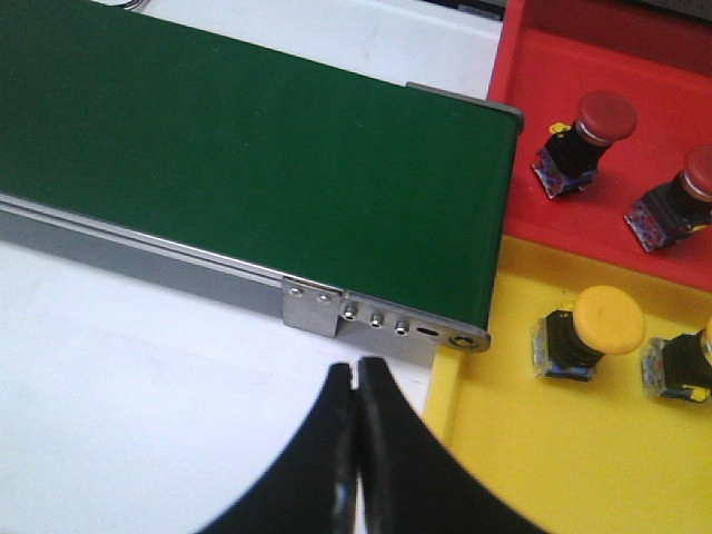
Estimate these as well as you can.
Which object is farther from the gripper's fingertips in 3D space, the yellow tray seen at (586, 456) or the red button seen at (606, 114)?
The red button
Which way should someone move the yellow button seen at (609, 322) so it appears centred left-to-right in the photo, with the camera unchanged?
Left
